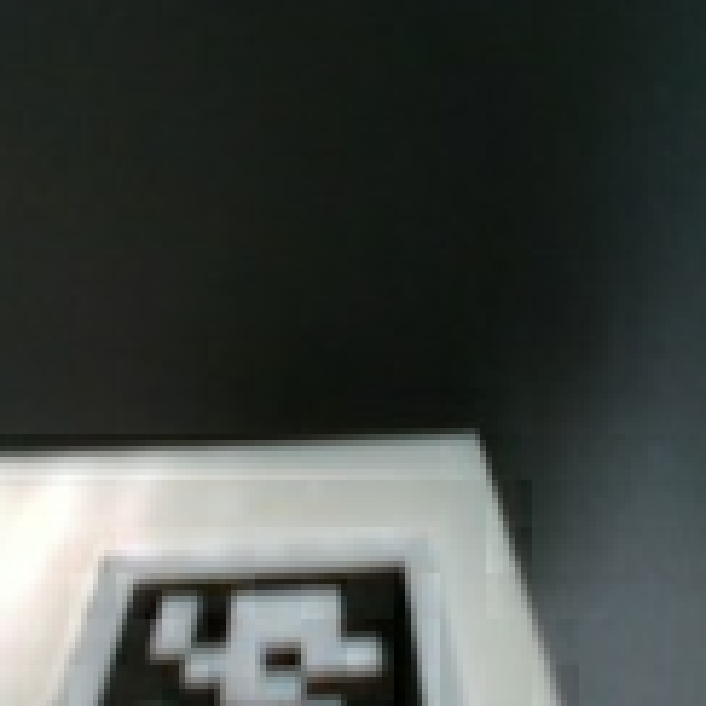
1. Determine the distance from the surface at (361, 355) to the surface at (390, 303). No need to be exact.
about 4 mm
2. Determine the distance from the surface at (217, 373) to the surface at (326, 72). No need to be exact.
about 20 mm
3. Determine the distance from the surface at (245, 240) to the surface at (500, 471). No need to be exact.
about 29 mm
